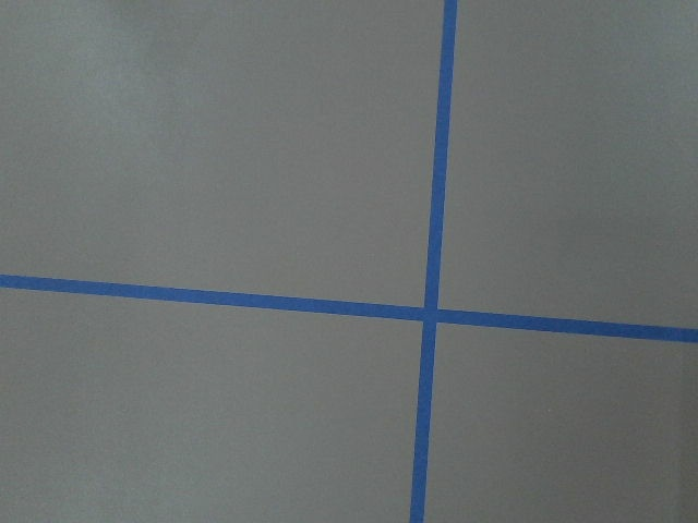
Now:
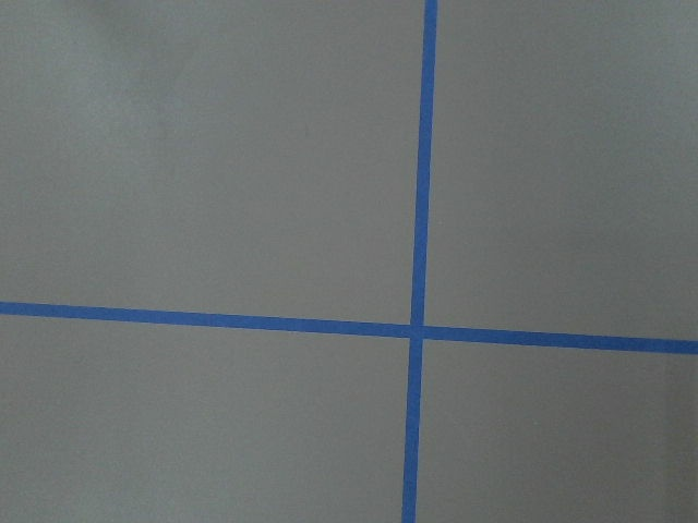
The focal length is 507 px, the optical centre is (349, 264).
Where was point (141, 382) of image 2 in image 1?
[146, 361]
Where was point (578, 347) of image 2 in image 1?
[594, 333]
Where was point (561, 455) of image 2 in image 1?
[573, 443]
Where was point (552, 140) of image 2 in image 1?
[572, 122]
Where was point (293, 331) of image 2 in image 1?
[304, 312]
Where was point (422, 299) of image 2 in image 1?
[436, 281]
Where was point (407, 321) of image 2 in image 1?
[421, 304]
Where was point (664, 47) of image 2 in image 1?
[689, 31]
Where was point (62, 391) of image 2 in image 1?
[65, 368]
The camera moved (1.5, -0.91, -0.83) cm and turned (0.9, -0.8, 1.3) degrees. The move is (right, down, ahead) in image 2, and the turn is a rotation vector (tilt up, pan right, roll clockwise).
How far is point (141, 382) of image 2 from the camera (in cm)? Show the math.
In image 1: (146, 361)
Lens distortion: small
With the camera's turn undone = (146, 361) rotated by (-0.9, 0.8, -1.3) degrees = (156, 373)
Parallax in x = 156 - 141 = 15 px
Pixels from centre = 156 - 349 = -193 px
Depth = (focal length * move right - pixels from centre * move ahead) / parallax = (507 * 1.5 - (-193) * (-0.83)) / 15 = (760.5 - 160.19) / 15 = 600.31 / 15 = 40.0 cm
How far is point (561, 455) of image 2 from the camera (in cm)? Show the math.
In image 1: (573, 443)
Lens distortion: small
With the camera's turn undone = (573, 443) rotated by (-0.9, 0.8, -1.3) degrees = (587, 448)
Parallax in x = 587 - 561 = 26 px
Pixels from centre = 587 - 349 = 238 px
Depth = (focal length * move right - pixels from centre * move ahead) / parallax = (507 * 1.5 - 238 * (-0.83)) / 26 = (760.5 - (-197.54)) / 26 = 958.04 / 26 = 36.8 cm
